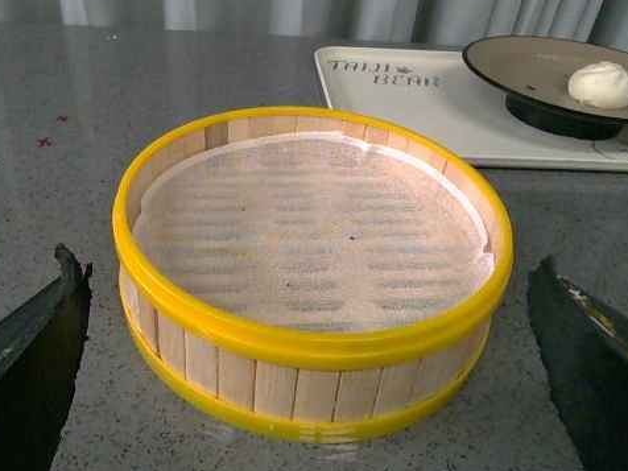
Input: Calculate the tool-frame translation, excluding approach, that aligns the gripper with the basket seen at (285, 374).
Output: It's 3 mm right and 109 mm down.
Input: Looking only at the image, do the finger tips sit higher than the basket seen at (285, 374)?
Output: Yes.
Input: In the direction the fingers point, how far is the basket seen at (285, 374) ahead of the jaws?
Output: The basket seen at (285, 374) is 69 mm ahead.
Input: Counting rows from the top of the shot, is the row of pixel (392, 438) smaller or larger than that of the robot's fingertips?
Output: The row number is larger for pixel (392, 438).
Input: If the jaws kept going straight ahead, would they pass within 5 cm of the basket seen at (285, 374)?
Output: no
